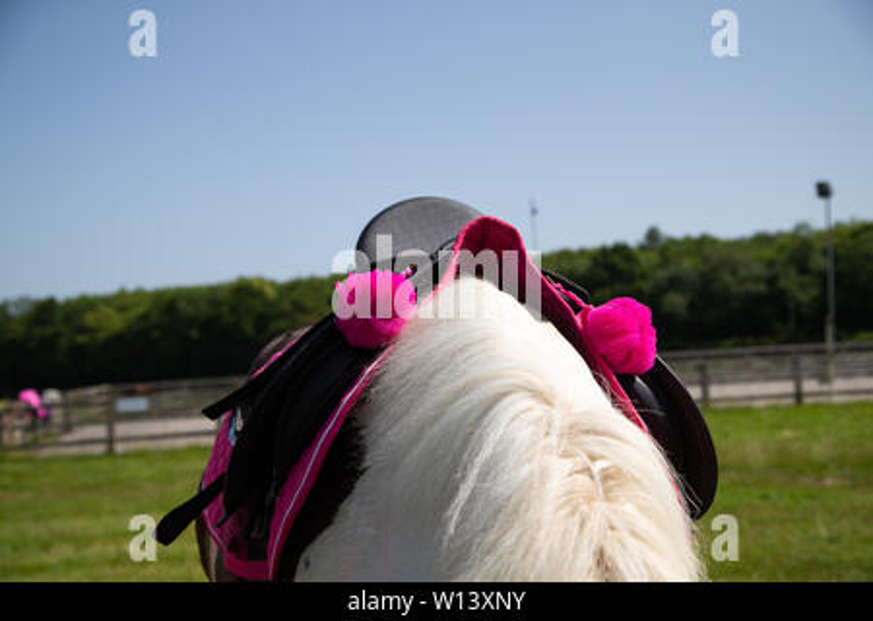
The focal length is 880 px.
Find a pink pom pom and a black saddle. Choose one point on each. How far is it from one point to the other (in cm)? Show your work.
Pink pom pom: pixel (373, 307), depth ≈ 75.3 cm
Black saddle: pixel (334, 365), depth ≈ 80.5 cm
Difference across the image ≈ 6.6 cm
Depth difference = 80.5 − 75.3 = 5.2 cm
Total distance = √(difference across the image² + depth difference²) = √(6.6² + 5.2²) = 8.4 cm
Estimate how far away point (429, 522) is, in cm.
64.0
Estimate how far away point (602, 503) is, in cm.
59.7
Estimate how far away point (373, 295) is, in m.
0.751
